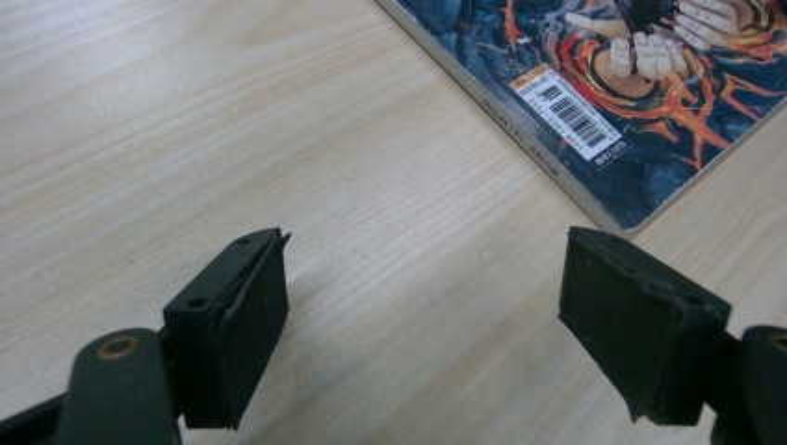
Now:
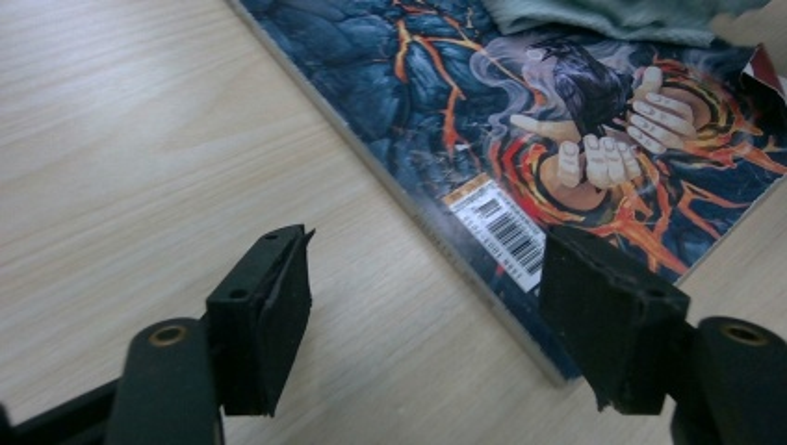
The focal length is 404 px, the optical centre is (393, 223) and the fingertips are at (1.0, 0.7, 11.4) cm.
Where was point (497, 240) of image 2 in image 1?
[560, 119]
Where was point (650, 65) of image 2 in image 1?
out of view
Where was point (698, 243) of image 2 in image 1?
[739, 125]
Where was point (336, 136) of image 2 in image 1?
[404, 33]
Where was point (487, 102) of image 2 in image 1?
[542, 2]
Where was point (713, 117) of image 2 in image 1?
[756, 18]
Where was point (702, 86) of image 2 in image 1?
out of view
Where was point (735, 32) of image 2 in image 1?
out of view
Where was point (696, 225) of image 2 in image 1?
[738, 110]
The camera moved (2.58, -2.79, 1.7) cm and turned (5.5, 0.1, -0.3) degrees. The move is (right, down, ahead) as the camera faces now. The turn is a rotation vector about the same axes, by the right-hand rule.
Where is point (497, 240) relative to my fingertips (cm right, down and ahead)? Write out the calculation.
Same point in image 1: (560, 119)
Lens distortion: small
With the camera's turn undone = (560, 119) rotated by (-5.5, -0.1, 0.3) degrees = (556, 160)
Disparity in y = 160 - 240 = -80 px
Pixels from centre = 160 - 223 = -63 px
Depth = (focal length * move down - pixels from centre * move ahead) / disparity = (404 * (-2.79) - (-63) * 1.7) / (-80) = (-1127.16 - (-107.1)) / (-80) = -1020.06 / (-80) = 12.8 cm
Right of the camera = (x - centre x) * depth / focal length = (497 - 393) * 12.8 / 404 = 3.3 cm
Down from the camera = (y - centre y) * depth / focal length = (240 - 223) * 12.8 / 404 = 0.5 cm
From the fingertips = (right, down, depth) - fingertips = (3.3, 0.5, 12.8) - (1.0, 0.7, 11.4) = (2.3, -0.2, 1.4) cm
If I closed now, would that point be between the fingertips? maybe
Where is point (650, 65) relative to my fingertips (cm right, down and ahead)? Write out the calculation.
Same point in image 1: out of view, so can't triangulate
Depth by eye ≈ 18.3 cm
Right of the camera ≈ 11.8 cm
Down from the camera ≈ -7.2 cm
From the fingertips = (right, down, depth) - fingertips = (11.8, -7.2, 18.3) - (1.0, 0.7, 11.4) = (10.8, -7.9, 6.9) cm
If I closed now, would that point be between the fingertips? no
